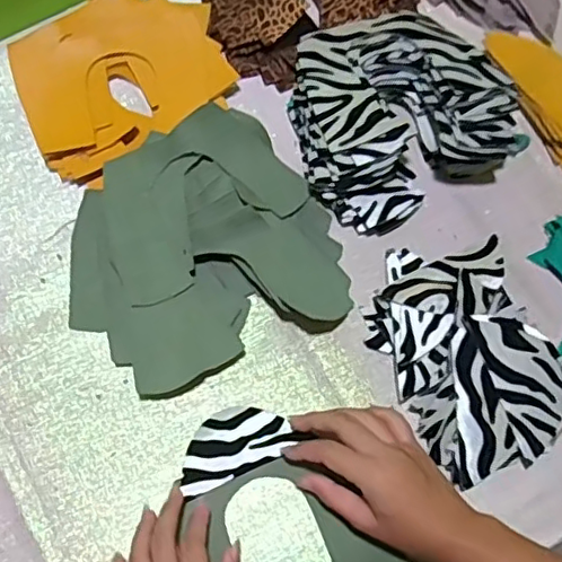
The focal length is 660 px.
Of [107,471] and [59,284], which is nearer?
[107,471]

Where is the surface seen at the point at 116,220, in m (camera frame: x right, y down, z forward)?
(-0.134, -0.048, 0.530)

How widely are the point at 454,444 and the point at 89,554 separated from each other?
28.4cm

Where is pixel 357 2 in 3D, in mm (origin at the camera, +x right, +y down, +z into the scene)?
(66, -254, 648)

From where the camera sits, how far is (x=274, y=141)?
612mm

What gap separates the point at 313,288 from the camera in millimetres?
544

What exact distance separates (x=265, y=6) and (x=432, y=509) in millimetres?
451

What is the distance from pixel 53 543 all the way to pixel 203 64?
430mm

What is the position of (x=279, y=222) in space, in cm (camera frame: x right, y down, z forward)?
(-0.4, -4.7, 56.0)

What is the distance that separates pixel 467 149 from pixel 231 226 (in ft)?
0.634

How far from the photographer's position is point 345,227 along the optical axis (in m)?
0.580

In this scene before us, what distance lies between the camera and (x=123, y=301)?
1.700ft

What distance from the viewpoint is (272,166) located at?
58.4cm

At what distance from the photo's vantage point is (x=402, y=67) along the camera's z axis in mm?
601

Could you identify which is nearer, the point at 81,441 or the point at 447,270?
the point at 81,441

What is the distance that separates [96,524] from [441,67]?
460mm

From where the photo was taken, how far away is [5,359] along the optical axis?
0.518m

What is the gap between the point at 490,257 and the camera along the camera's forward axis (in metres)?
0.573

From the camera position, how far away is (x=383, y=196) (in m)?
0.573

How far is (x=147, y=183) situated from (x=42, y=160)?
0.119m

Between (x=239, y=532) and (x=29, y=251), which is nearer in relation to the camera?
(x=239, y=532)
